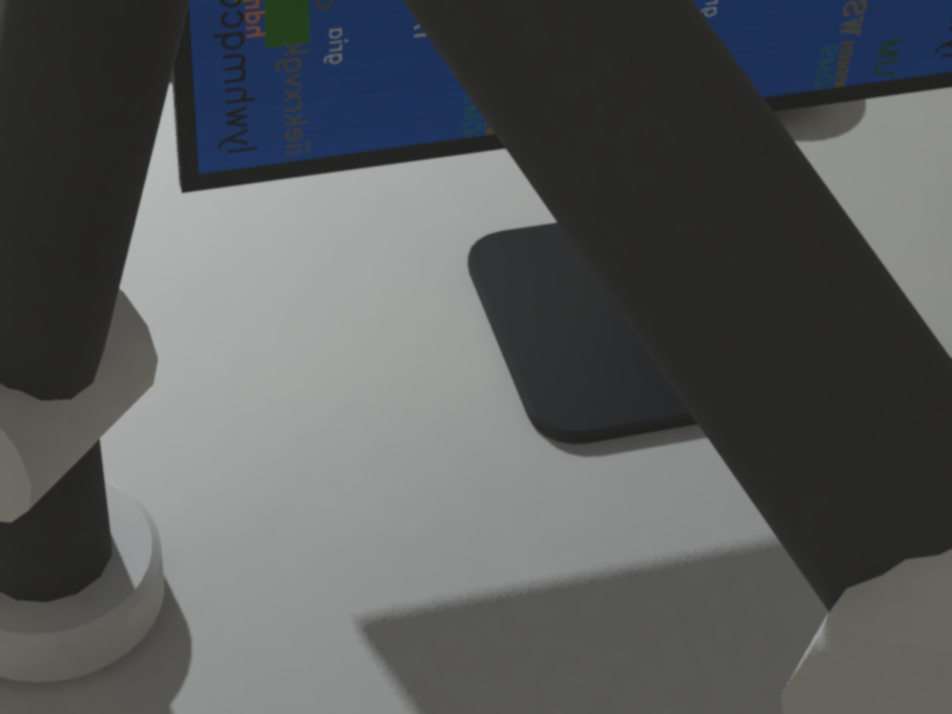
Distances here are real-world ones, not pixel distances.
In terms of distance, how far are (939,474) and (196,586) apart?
578 mm

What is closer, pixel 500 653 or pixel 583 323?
pixel 500 653

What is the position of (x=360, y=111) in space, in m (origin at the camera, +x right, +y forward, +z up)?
(-0.056, 1.003, 0.119)

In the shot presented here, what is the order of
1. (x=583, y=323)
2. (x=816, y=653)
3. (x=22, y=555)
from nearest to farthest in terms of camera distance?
(x=816, y=653)
(x=22, y=555)
(x=583, y=323)

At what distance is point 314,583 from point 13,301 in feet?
0.88

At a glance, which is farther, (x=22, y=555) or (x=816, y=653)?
(x=22, y=555)

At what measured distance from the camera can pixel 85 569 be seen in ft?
3.15

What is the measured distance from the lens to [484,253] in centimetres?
118.9

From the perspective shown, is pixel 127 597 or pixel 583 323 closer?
pixel 127 597

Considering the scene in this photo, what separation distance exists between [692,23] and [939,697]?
18.1 centimetres

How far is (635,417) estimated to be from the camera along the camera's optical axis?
43.28 inches

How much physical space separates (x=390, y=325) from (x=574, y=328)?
10.4 centimetres

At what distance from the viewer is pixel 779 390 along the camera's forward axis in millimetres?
509

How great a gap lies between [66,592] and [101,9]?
360mm

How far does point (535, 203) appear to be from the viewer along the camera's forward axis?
1.24 m

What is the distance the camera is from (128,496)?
100.9 centimetres

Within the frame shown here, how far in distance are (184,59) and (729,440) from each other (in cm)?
50.0

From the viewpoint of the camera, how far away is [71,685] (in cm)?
96.9

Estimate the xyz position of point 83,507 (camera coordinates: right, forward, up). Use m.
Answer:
(-0.178, 0.933, -0.068)

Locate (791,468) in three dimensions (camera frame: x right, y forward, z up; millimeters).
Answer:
(78, 512, -28)

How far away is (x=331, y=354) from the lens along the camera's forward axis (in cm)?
113.8

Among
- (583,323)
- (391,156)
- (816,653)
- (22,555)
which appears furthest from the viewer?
(583,323)

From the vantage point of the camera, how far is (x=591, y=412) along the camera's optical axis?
3.612 feet
